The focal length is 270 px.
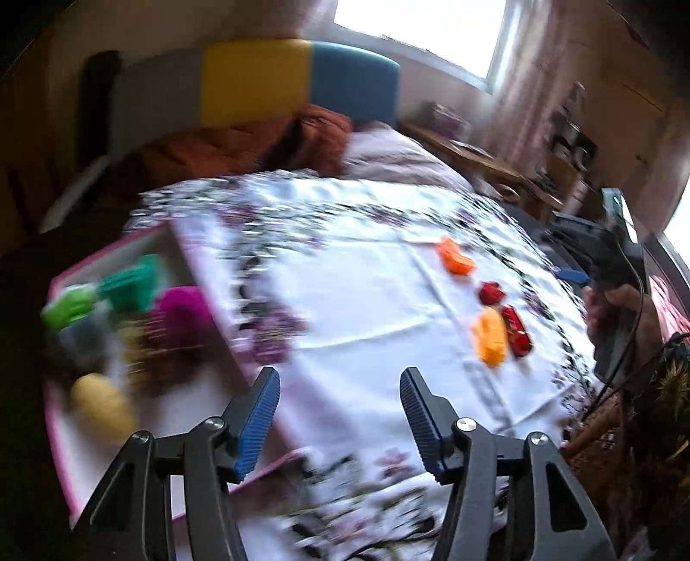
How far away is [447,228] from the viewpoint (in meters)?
0.44

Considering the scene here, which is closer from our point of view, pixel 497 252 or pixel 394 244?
pixel 394 244

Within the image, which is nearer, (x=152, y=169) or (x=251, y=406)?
(x=251, y=406)

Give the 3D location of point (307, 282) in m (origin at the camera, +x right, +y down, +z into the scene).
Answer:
(-0.034, -0.021, 0.283)

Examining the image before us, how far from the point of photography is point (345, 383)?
21.4 centimetres

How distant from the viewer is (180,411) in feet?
0.55

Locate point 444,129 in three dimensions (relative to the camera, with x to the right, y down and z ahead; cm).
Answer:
(56.6, -92.9, 112.7)

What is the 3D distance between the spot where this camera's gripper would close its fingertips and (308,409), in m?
0.08

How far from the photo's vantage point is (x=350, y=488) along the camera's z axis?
0.15 meters

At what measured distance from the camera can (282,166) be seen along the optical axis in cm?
59.5

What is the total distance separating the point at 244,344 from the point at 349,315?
0.350ft

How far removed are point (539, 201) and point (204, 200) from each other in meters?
2.04

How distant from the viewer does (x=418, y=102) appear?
1.10 m

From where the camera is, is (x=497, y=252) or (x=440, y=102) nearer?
(x=497, y=252)

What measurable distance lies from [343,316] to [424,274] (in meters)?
0.14

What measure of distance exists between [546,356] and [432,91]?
1.49 meters

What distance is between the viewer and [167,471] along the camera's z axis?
5.3 centimetres

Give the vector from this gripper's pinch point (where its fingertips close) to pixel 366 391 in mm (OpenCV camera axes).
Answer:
(23, 40, 82)

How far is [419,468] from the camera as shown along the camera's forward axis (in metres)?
0.17

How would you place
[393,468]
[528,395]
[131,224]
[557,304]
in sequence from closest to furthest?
1. [393,468]
2. [528,395]
3. [131,224]
4. [557,304]

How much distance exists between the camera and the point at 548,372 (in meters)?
0.26

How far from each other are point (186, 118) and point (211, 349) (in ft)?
2.87

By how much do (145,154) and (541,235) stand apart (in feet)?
2.99

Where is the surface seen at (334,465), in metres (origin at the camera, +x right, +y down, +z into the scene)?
(-0.004, 0.117, 0.166)

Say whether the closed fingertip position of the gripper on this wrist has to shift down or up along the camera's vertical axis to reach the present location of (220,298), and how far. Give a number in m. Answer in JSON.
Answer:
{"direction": "up", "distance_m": 0.038}

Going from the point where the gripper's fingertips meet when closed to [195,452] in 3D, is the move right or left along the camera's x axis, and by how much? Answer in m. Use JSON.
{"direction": "left", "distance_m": 0.038}

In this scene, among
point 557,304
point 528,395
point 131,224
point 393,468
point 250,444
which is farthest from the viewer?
point 557,304
